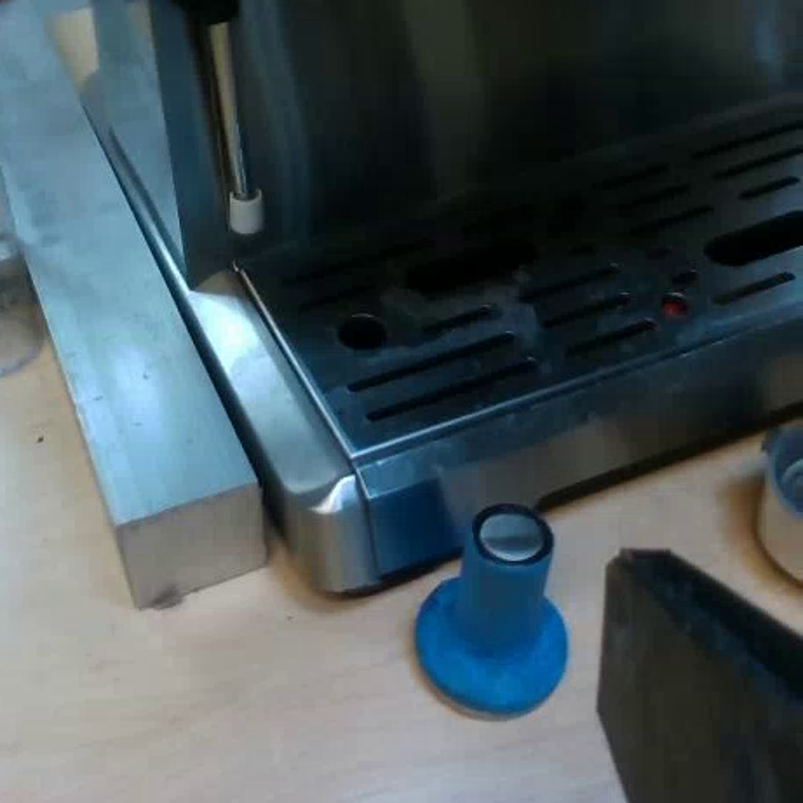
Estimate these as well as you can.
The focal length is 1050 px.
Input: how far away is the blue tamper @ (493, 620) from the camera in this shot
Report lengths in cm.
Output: Roughly 32.8 centimetres
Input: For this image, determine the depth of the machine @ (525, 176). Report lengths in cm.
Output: Roughly 45.1 centimetres
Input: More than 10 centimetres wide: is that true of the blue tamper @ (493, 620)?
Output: No
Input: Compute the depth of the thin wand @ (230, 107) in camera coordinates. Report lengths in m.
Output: Roughly 0.370 metres
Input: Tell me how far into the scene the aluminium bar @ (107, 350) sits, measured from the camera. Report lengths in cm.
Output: Roughly 40.6 centimetres
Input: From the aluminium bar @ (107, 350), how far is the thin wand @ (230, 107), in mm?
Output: Roughly 103 millimetres
